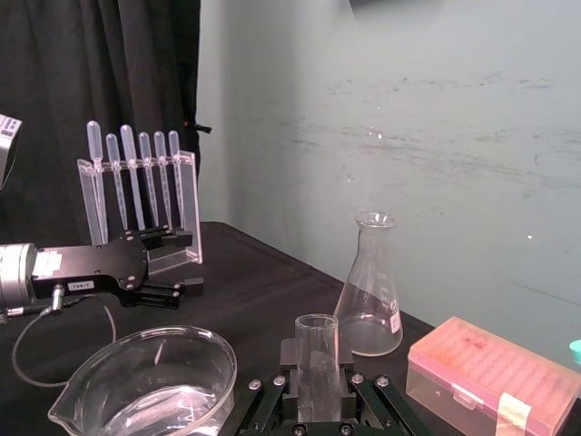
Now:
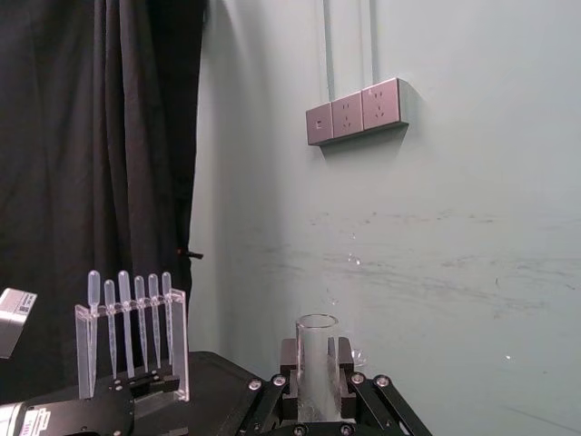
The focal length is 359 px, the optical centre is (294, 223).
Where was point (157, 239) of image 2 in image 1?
[161, 104]
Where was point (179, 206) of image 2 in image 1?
[183, 71]
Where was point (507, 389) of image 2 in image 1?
[522, 267]
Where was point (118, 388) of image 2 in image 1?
[129, 238]
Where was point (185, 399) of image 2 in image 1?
[198, 261]
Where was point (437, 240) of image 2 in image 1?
[474, 110]
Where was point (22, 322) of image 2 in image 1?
[6, 147]
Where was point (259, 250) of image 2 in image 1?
[271, 124]
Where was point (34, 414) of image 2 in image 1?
[45, 256]
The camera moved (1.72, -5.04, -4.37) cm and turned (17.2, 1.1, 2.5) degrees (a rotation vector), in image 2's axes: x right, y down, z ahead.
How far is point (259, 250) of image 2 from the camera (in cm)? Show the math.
Same point in image 1: (271, 124)
Lens distortion: small
With the camera's turn undone = (271, 124) rotated by (-17.2, -1.1, -2.5) degrees = (263, 235)
Parallax in y = 235 - 250 = -15 px
Pixels from centre = 235 - 223 = 12 px
Depth = (focal length * move down - pixels from centre * move ahead) / parallax = (359 * (-5.04) - 12 * (-4.37)) / (-15) = (-1809.36 - (-52.44)) / (-15) = -1756.92 / (-15) = 117.1 cm
